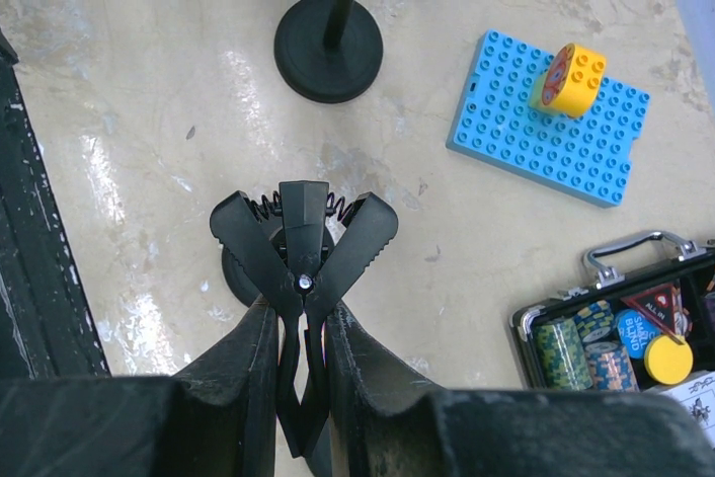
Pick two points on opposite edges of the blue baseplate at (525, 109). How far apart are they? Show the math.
True span ≈ 18.7 cm
Edges: (464, 86), (629, 149)
Span in pixels = √((629 − 464)² + (149 − 86)²) = 177 px
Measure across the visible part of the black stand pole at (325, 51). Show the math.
True span ≈ 10.7 cm
Edges: (274, 51), (382, 51)
Span in pixels = 382 − 274 = 108 px
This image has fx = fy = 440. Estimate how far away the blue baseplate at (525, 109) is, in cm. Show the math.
Distance from the camera = focal length × true span / span in pixels = 440 × 18.7 / 177 = 46.5 cm
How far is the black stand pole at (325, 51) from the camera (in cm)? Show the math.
Distance from the camera = focal length × true span / span in pixels = 440 × 10.7 / 108 = 43.6 cm
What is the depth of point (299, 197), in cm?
12.3
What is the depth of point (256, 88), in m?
0.438
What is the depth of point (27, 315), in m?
0.401
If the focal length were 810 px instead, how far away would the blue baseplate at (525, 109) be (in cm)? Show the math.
Distance from the camera = focal length × true span / span in pixels = 810 × 18.7 / 177 = 85.6 cm
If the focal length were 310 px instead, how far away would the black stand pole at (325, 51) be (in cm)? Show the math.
Distance from the camera = focal length × true span / span in pixels = 310 × 10.7 / 108 = 30.7 cm
